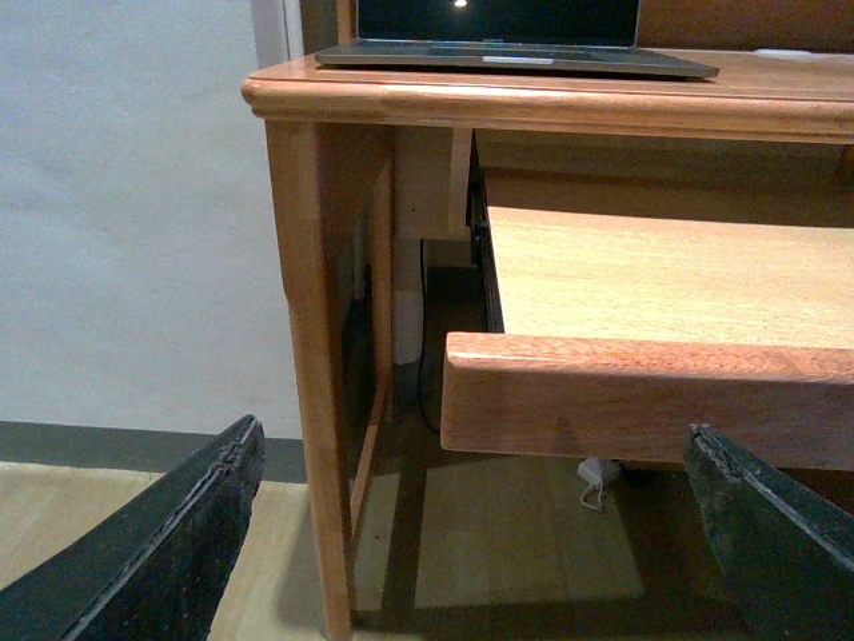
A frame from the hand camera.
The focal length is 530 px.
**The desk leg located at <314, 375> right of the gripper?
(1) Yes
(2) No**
2

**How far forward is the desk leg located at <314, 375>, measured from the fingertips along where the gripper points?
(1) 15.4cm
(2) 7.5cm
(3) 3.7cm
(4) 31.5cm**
4

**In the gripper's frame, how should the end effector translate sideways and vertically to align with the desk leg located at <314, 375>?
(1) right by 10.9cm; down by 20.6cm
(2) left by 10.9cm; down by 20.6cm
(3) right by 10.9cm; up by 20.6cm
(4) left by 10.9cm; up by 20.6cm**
2

